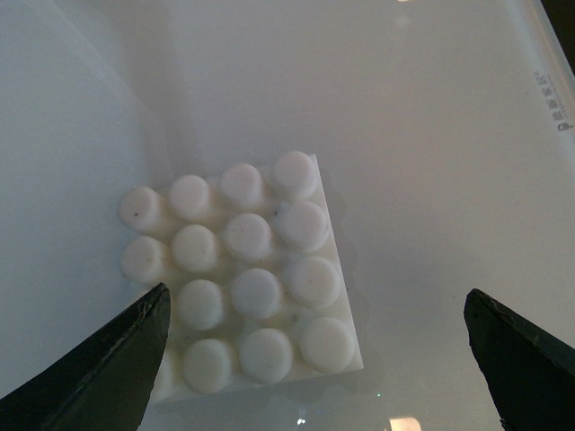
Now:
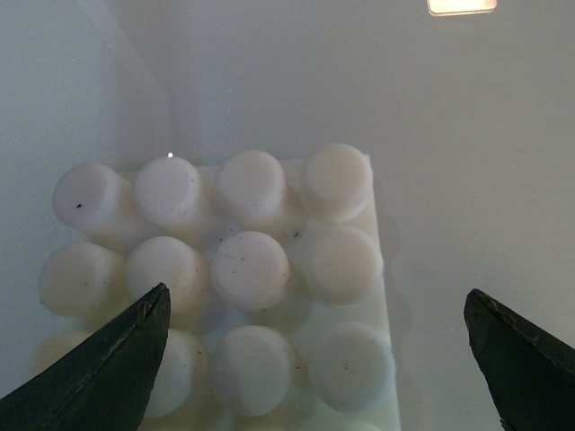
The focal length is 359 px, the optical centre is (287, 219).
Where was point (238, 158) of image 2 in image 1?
[230, 169]
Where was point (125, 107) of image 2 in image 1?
[148, 146]
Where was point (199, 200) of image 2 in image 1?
[210, 199]
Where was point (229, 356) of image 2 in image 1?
[242, 286]
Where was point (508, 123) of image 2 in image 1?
[410, 118]
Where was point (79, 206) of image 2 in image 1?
[136, 214]
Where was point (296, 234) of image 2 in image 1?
[275, 213]
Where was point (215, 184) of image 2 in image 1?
[218, 188]
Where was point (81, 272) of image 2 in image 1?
[145, 254]
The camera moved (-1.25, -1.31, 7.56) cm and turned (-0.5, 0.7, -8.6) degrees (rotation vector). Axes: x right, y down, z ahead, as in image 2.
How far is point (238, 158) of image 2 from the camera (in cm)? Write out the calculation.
In image 1: (230, 169)
Lens distortion: small
Corrected for the turn = (230, 169) rotated by (0.5, -0.7, 8.6) degrees = (234, 157)
Disparity in x = 234 − 238 = -4 px, too small to triangulate
Depth ≈ 13.1 cm
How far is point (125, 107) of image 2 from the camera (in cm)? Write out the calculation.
In image 1: (148, 146)
Lens distortion: small
Corrected for the turn = (148, 146) rotated by (0.5, -0.7, 8.6) degrees = (155, 122)
Disparity in x = 155 − 125 = 30 px
Pixels from centre = 155 − 287 = -132 px
Depth = (focal length × move right − pixels from centre × move ahead) ÷ disparity = (359 × (-1.25) − (-132) × 7.56) ÷ 30 = (-448.75 − (-997.92)) ÷ 30 = 549.17 ÷ 30 = 18.3 cm
